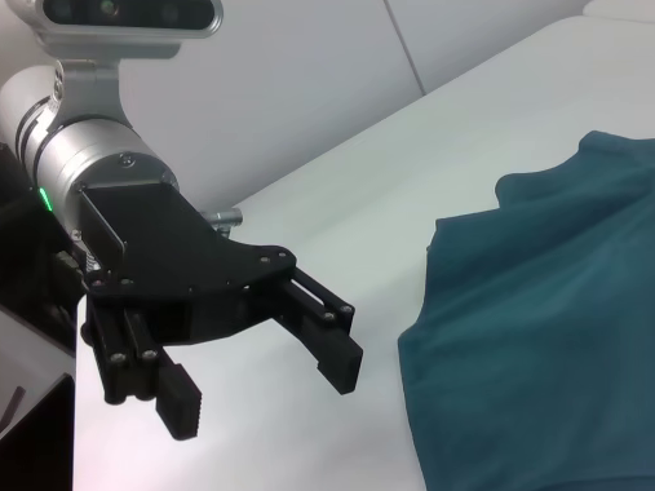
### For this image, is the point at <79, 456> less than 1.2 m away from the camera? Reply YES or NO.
YES

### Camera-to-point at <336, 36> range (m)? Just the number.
0.819

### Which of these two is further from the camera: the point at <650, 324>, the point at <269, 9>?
point at <269, 9>

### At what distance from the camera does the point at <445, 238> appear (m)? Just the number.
0.505

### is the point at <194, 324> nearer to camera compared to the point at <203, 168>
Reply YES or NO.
YES

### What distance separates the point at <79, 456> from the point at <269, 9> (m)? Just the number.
0.470

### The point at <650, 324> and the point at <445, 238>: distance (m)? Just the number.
0.155

